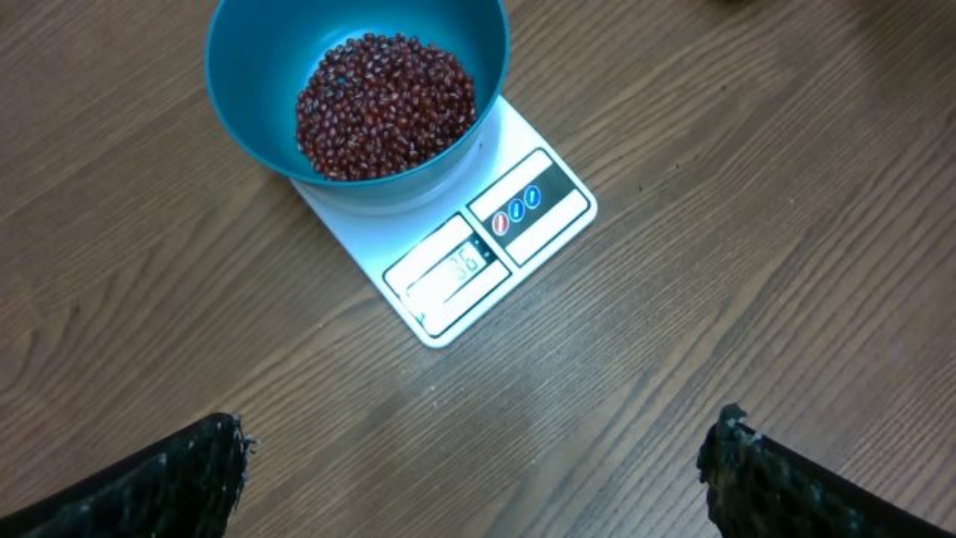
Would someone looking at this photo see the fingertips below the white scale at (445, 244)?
yes
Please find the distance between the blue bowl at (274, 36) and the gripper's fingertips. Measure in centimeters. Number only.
30.8
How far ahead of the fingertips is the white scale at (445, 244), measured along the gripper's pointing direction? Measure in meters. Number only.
0.229
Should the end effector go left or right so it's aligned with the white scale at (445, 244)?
left
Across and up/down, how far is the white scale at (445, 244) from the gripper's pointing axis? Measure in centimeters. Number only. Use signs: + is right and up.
-2.3, -5.5
